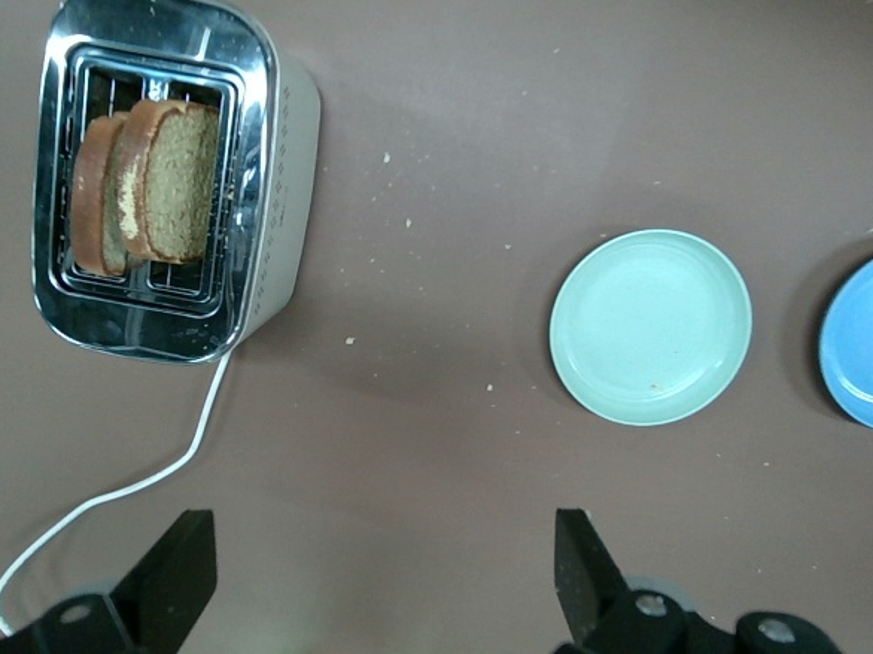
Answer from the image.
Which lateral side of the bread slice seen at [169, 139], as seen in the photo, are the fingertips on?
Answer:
Right
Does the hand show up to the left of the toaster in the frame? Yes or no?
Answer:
No
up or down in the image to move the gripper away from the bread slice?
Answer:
Down
